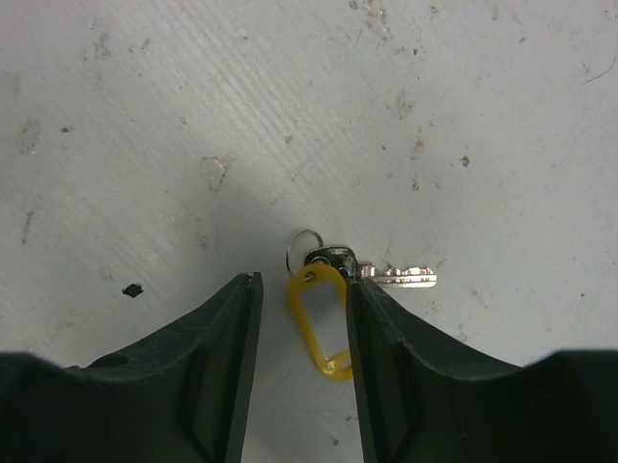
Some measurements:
need distance the spot at pixel column 39, row 304 to the spot at pixel column 290, row 265
(in cm) Just the number.
8.6
Estimate the distance from the camera to the spot at pixel column 290, row 265. (in cm) Just the number.
15.4
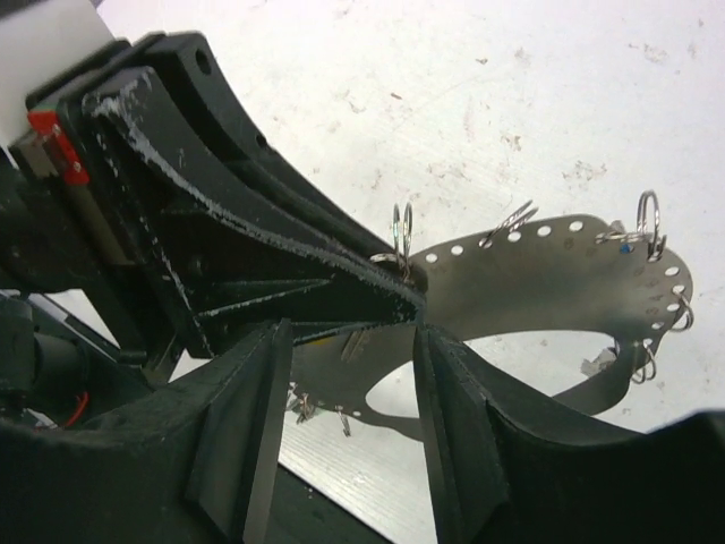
need distance the spot at pixel column 714, row 358 to the spot at pixel column 485, row 445
(in cm) Just the number.
39.9
Estimate the distance from the camera to the spot at pixel column 539, row 295. (in cm) Just the number.
17.3
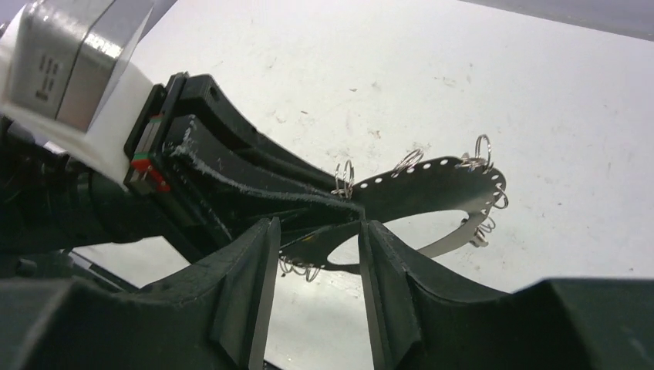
need distance the spot at pixel column 269, row 133 to the spot at pixel column 22, row 19
(in cm) Just the number.
44.4
Estimate the distance from the camera to the spot at pixel column 269, row 133. (in cm) Just the number.
54.0
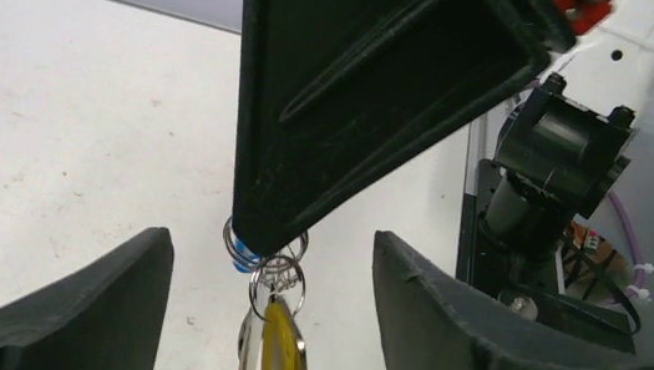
need distance the spot at pixel column 203, row 356 to the spot at pixel column 466, row 241
(in cm) Just the number.
24.3
Estimate the distance from the camera to the spot at pixel column 203, row 356. (in cm) Just the number.
34.8
